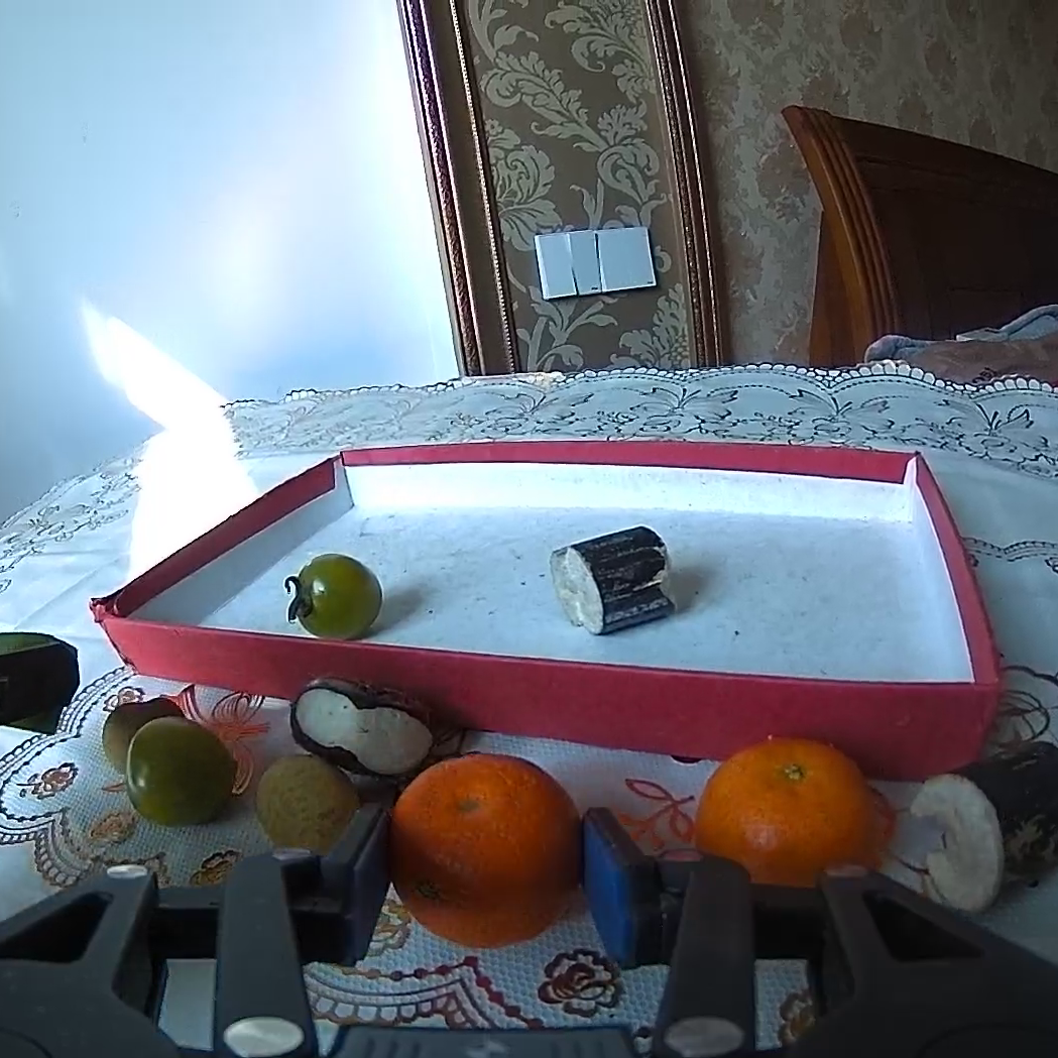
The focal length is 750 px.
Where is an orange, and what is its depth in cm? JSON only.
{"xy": [481, 830], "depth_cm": 13.0}
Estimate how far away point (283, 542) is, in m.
0.385
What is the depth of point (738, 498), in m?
0.341
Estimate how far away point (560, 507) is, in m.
0.381
